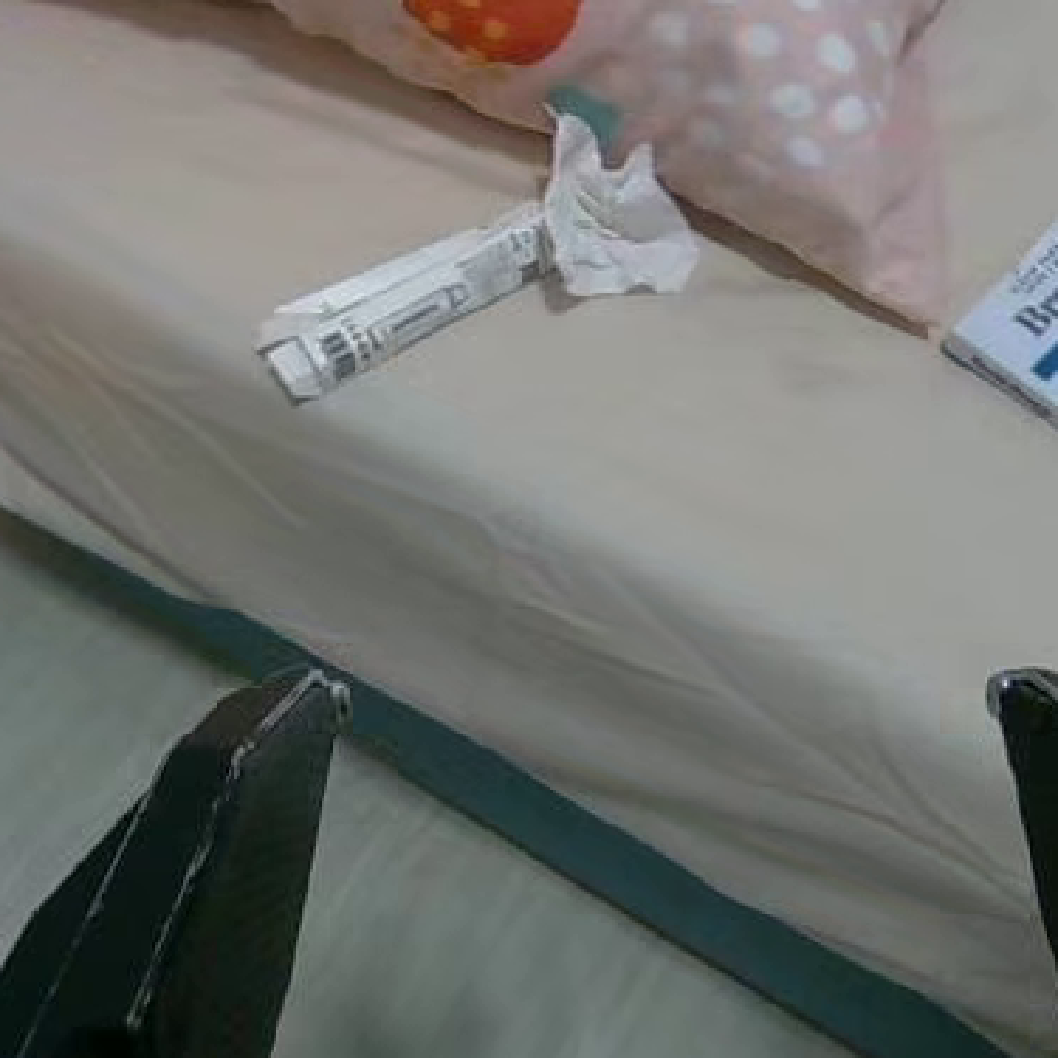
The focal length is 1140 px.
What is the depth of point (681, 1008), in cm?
74.4
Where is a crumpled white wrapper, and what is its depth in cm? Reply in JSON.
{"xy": [622, 232], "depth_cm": 49.0}
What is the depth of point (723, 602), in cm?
41.4
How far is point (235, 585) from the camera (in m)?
0.559
